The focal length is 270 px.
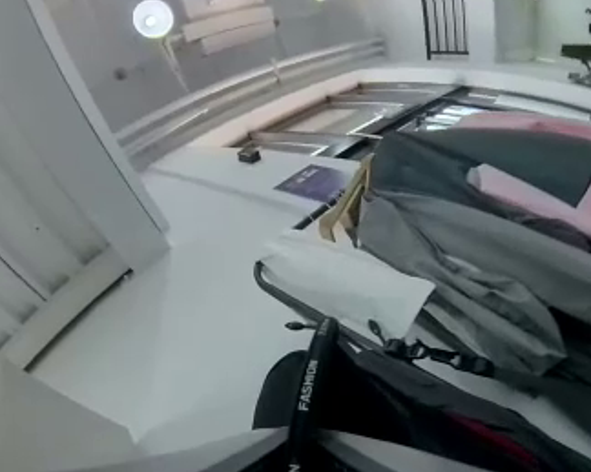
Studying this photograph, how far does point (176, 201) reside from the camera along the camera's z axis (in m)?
1.933

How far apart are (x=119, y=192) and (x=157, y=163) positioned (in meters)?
2.210

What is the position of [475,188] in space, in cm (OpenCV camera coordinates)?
(36.7, -11.2, 51.8)

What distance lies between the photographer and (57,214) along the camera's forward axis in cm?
120.4

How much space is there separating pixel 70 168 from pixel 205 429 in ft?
3.829

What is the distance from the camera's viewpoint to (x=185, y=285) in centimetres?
112.1

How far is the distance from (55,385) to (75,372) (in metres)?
0.144

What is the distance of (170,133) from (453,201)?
3.618 metres

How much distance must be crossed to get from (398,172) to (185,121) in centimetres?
354.9

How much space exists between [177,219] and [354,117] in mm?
2914

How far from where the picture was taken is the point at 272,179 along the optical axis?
1.653 meters

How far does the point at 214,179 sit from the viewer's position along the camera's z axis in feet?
6.517

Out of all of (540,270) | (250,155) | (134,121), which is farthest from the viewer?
(134,121)

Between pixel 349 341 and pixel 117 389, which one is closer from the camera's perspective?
pixel 349 341

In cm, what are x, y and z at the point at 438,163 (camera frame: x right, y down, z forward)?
(31.0, -17.0, 57.3)

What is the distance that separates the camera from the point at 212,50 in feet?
12.695

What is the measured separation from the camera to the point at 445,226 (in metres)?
0.490

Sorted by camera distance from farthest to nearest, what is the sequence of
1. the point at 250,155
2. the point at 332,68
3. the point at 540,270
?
the point at 332,68
the point at 250,155
the point at 540,270

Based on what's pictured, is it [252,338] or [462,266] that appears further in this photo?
[252,338]

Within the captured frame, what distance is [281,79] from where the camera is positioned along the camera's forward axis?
428.3 centimetres

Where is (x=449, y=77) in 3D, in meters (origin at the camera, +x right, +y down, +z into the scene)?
(2.307, -2.559, 3.816)

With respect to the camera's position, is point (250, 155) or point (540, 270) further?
point (250, 155)

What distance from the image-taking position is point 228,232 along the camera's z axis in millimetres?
1347
